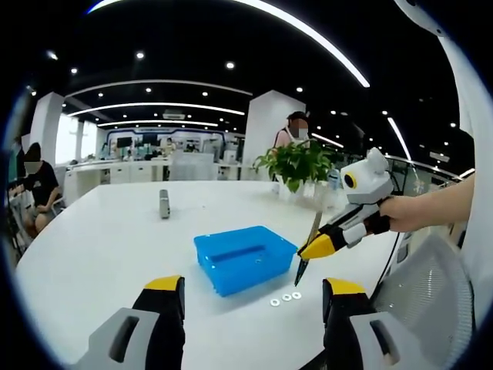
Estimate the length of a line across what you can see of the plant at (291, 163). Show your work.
Real span ≈ 20.8 cm
Edges: (286, 146), (299, 186)
Apparent span = √((299 - 286)² + (186 - 146)²) = 42 px
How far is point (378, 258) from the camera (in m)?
0.344
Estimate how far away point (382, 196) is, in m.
0.183
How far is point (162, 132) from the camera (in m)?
4.344
